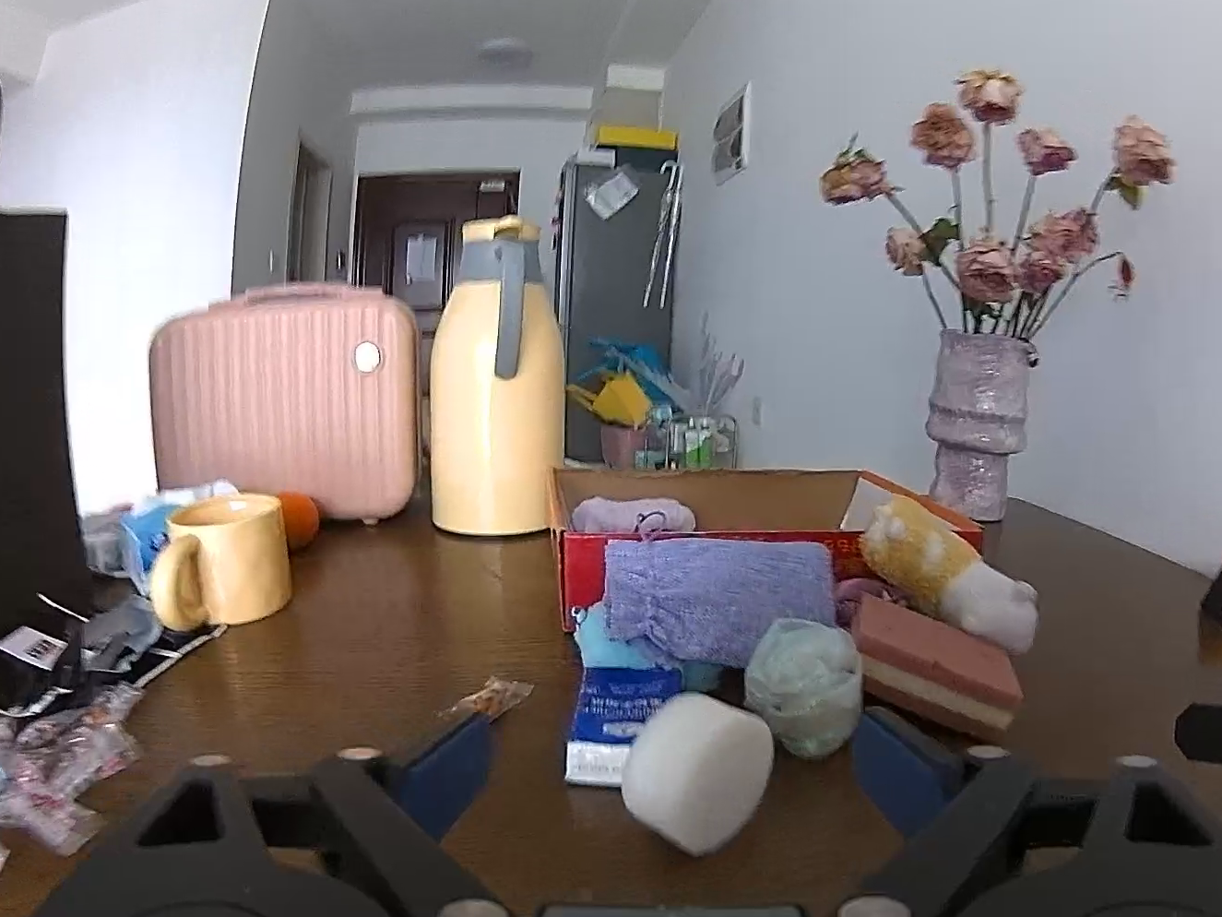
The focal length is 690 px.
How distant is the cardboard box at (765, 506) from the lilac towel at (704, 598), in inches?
13.0
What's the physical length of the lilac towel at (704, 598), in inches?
5.2
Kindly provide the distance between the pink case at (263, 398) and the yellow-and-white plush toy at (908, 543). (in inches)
23.6
